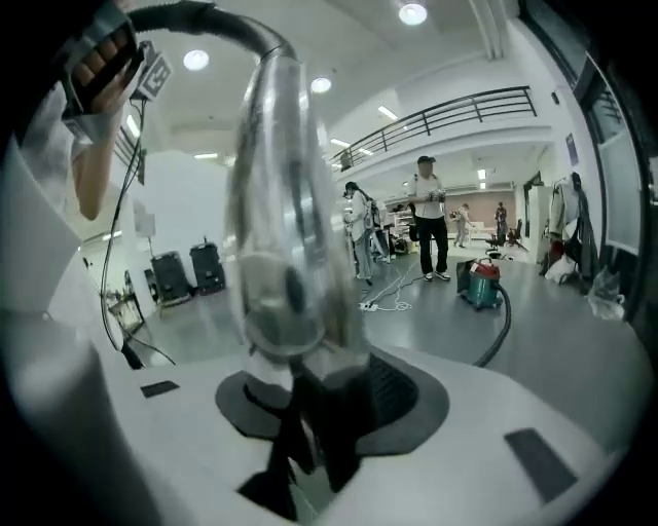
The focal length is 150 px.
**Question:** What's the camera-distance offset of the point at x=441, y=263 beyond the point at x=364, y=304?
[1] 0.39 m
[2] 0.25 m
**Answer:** [1]

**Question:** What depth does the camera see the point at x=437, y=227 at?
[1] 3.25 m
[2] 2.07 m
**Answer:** [2]

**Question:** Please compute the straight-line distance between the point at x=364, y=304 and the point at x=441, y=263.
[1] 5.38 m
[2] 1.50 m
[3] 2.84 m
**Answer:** [2]

